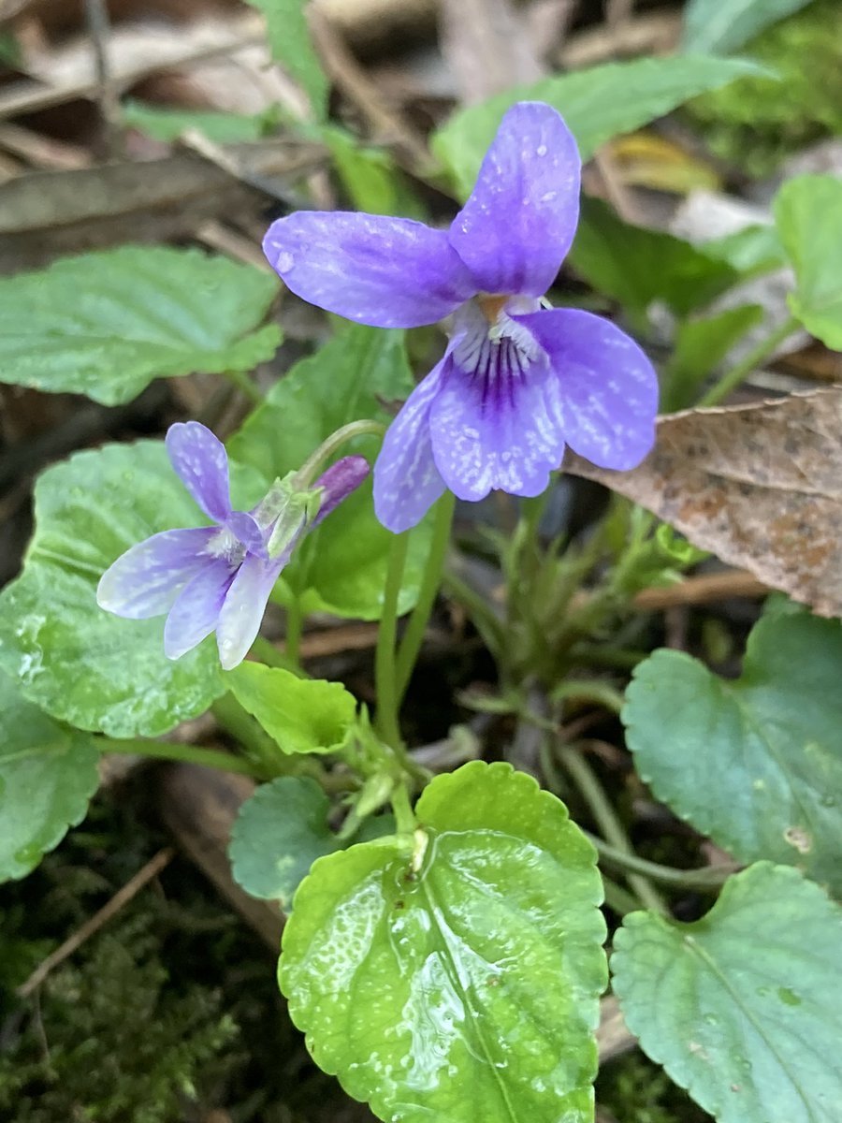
The range from the camera to the green flower stem located at (x=387, y=646) is 9.0 cm.
Seen from the camera, the bright green leaf located at (x=586, y=105) lies at a depth of 11.3 cm.
How much farther point (x=128, y=195) is than the upper petal of violet located at (x=369, y=268) from the camera: 4.9 cm.
